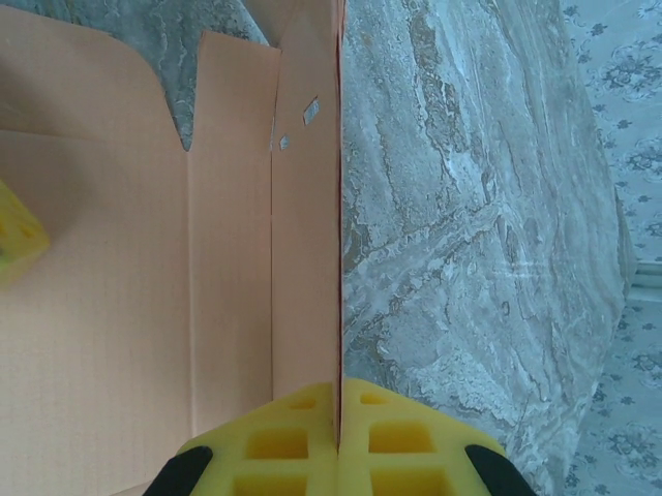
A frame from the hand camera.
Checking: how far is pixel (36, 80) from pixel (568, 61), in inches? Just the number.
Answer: 17.6
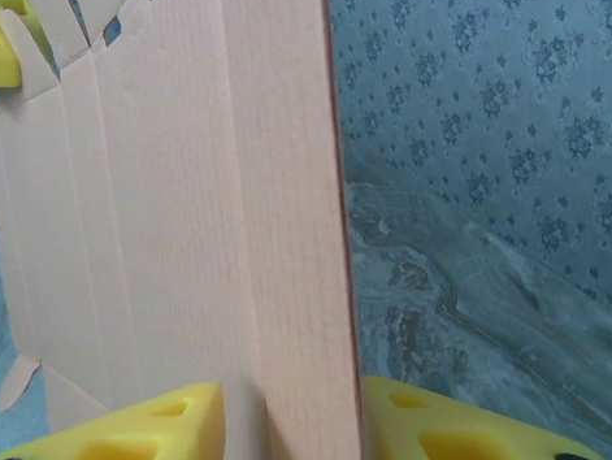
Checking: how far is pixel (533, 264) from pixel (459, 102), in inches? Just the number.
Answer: 8.8
